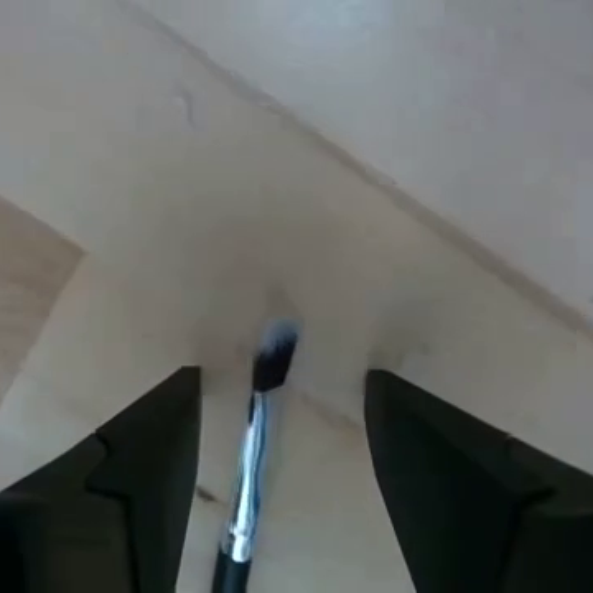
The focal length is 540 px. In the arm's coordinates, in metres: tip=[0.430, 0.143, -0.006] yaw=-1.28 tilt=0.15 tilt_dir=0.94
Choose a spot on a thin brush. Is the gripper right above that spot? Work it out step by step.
Thin brush: pixel (259, 424)
Spot straight below the gripper: (285, 387)
Offset right in the picture ≈ -0.006 m
Offset up in the picture ≈ -0.009 m
Picture right, in the arm's axes = (cos(yaw), sin(yaw)) = (cos(-1.28), sin(-1.28)) = (0.287, -0.958)
Picture up, in the arm's axes = (-sin(yaw), cos(yaw)) = (0.958, 0.287)
Move = offset right × picture right + offset up × picture up = -0.006 × (0.287, -0.958) + (-0.009) × (0.958, 0.287) = (-0.010, 0.003) m
Target = tip + move = (0.430, 0.143) + (-0.010, 0.003) = (0.420, 0.146) m
Length of the move = √((-0.010)² + 0.003²) = 0.010 m
Lined up (within 0.02 m)? 0.010 < 0.02, so yes
